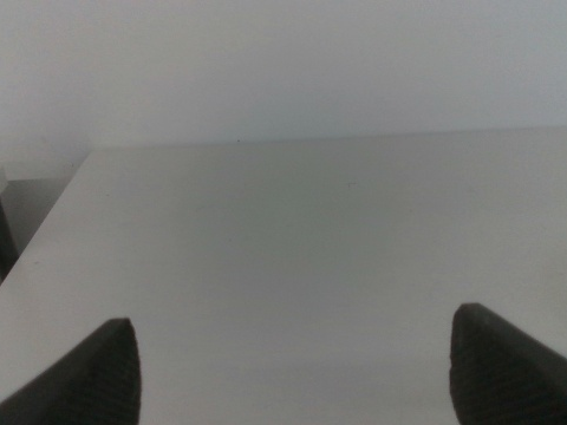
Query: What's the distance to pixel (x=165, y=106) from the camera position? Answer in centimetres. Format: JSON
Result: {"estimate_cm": 62.2}
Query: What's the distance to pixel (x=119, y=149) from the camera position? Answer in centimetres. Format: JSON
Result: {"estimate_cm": 64.7}
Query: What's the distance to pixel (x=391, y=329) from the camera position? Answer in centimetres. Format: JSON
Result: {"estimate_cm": 34.2}
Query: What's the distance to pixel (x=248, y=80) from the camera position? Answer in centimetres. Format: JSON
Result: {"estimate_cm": 60.6}
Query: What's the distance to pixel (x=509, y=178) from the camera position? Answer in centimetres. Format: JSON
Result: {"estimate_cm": 52.2}
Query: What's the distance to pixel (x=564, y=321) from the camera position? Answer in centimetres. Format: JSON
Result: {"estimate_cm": 34.4}
